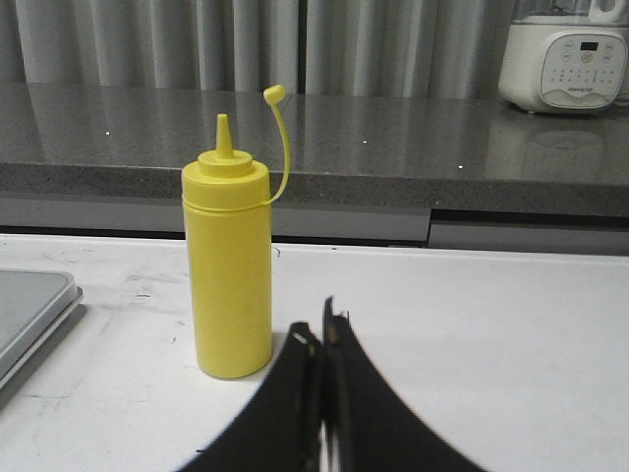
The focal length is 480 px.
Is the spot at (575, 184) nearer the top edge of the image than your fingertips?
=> yes
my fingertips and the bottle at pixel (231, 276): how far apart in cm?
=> around 23.4cm
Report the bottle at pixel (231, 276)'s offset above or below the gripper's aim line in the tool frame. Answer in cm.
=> 8.4cm down
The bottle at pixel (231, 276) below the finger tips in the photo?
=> no
